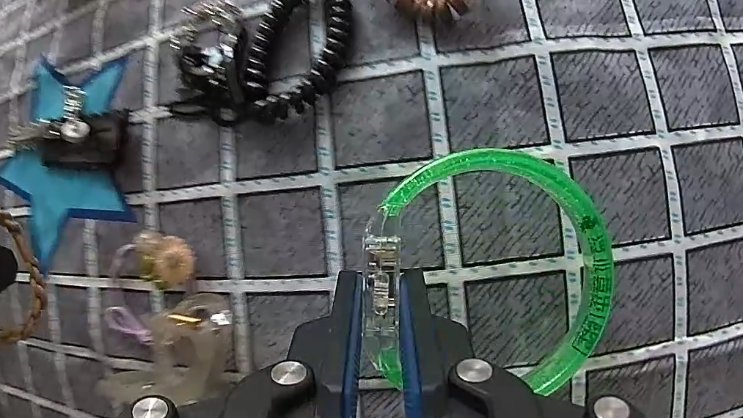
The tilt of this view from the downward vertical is 13 degrees.
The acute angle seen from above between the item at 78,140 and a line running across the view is 6 degrees.
